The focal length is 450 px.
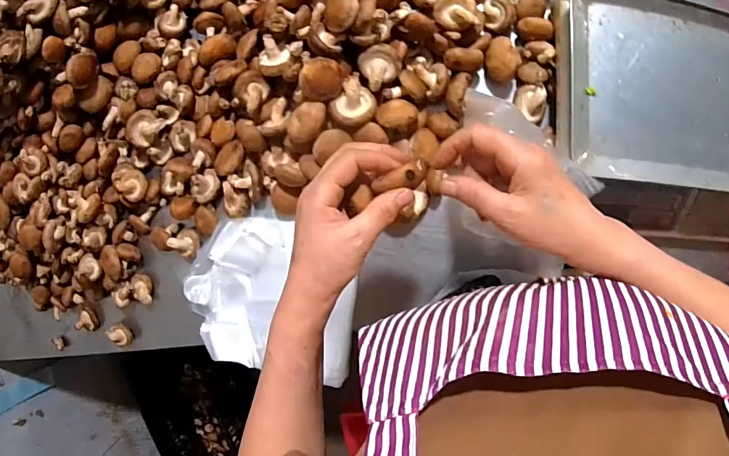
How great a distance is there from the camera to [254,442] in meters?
0.35

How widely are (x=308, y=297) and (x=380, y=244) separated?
0.27m

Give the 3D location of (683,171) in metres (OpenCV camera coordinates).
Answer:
(0.362, -0.079, 0.418)

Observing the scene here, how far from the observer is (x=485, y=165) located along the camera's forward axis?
335mm

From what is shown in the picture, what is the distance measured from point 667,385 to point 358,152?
0.886 ft

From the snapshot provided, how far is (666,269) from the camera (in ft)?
0.94

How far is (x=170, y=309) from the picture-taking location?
2.920ft

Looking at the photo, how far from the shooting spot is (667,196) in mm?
466

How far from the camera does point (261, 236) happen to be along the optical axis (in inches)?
24.30

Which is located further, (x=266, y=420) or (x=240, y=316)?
(x=240, y=316)

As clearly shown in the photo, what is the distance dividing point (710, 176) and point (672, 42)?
172 millimetres

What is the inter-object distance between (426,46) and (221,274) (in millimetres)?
431

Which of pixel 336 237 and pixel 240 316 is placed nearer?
pixel 336 237

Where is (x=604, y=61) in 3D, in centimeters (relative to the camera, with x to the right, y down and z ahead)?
(25.7, -19.9, 42.7)

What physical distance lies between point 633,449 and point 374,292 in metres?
0.48

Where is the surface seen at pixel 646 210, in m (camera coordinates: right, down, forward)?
(0.357, -0.032, 0.490)

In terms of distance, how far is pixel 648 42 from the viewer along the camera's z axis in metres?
0.41

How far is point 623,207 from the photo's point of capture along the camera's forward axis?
19.41 inches

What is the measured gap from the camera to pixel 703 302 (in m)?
0.28

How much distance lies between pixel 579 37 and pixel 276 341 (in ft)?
1.43
